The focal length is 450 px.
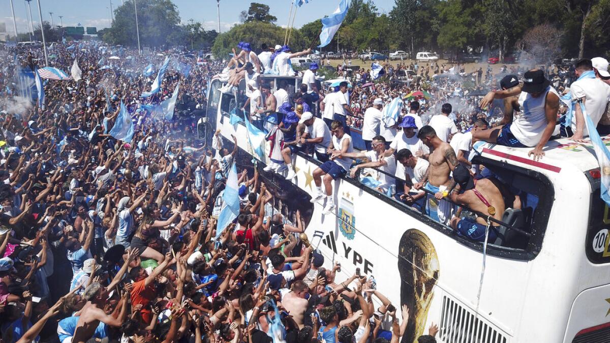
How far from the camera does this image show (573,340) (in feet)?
10.6

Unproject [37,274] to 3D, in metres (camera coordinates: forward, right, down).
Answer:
(5.41, -3.19, 1.22)

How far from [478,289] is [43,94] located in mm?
16450

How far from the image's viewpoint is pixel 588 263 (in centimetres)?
309

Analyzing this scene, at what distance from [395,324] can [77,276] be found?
141 inches

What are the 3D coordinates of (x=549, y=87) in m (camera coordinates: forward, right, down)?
(3.82, 2.06, -0.71)

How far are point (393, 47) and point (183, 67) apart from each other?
133ft

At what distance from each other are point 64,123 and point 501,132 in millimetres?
13520

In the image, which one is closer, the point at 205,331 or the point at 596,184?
the point at 596,184

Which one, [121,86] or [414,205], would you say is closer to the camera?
[414,205]

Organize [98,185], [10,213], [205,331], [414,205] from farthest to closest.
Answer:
[98,185] → [10,213] → [414,205] → [205,331]

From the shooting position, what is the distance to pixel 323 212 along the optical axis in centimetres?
568

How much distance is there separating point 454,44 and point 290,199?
4670 centimetres

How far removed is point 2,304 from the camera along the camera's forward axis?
4039 millimetres

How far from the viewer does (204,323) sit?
3.92 meters

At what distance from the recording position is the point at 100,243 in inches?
274

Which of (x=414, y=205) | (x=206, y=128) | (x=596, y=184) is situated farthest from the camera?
(x=206, y=128)

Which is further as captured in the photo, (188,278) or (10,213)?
(10,213)

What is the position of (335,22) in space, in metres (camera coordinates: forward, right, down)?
(8.91, 0.60, -2.93)

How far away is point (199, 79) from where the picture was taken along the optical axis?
3244 centimetres

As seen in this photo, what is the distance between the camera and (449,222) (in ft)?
14.9

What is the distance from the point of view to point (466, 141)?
605cm

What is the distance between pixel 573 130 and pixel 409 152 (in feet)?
5.38
